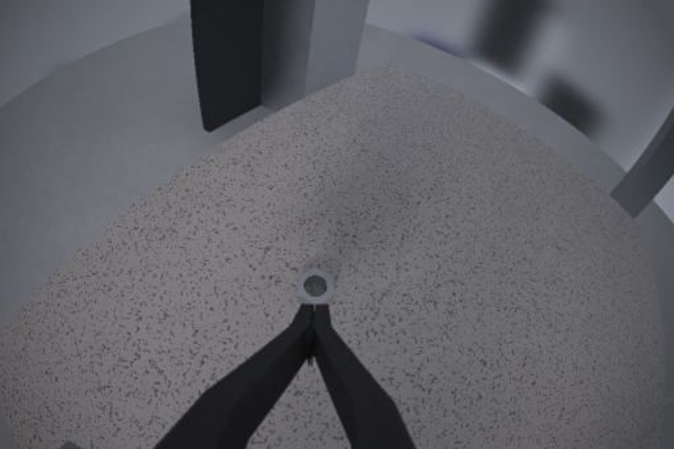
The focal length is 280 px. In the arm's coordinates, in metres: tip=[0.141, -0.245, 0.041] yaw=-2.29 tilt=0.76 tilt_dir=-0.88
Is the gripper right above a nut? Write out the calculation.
Nut: at (318, 280)
Spot straight below the gripper: (308, 338)
Gap right in the picture ≈ 0.005 m
Gap up in the picture ≈ 0.044 m
Picture right, in the arm's axes = (cos(yaw), sin(yaw)) = (cos(-2.29), sin(-2.29)) = (-0.659, -0.752)
Picture up, in the arm's axes = (-sin(yaw), cos(yaw)) = (0.752, -0.659)
Move = gap right · picture right + gap up · picture up = 0.005 · (-0.659, -0.752) + 0.044 · (0.752, -0.659) = (0.030, -0.033) m
Target = tip + move = (0.141, -0.245) + (0.030, -0.033) = (0.171, -0.278) m
Length of the move = √(0.030² + (-0.033)²) = 0.045 m
Lined up (within 0.02 m)? 0.045 ≥ 0.02, so no
